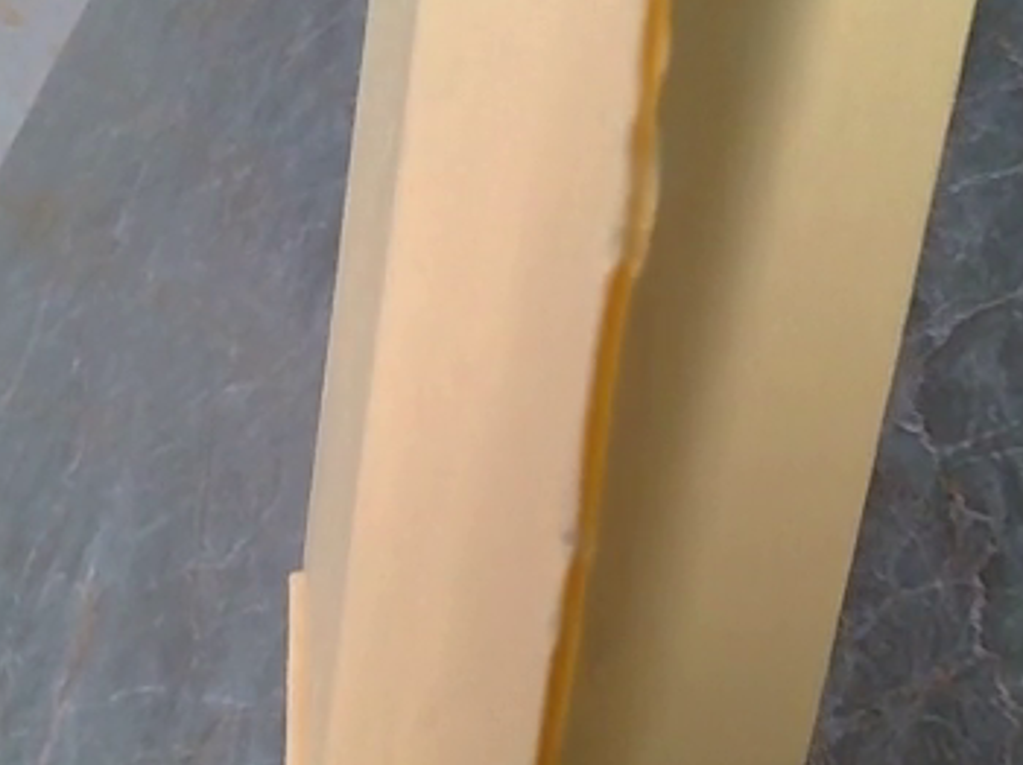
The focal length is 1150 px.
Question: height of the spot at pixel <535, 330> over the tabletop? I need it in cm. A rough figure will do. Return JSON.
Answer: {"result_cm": 11}

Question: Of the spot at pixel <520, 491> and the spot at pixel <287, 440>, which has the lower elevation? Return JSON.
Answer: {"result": "spot at pixel <287, 440>"}

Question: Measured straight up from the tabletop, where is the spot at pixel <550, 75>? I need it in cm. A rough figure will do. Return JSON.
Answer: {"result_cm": 11}

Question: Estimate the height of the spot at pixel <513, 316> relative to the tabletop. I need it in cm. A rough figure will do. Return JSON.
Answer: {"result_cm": 11}

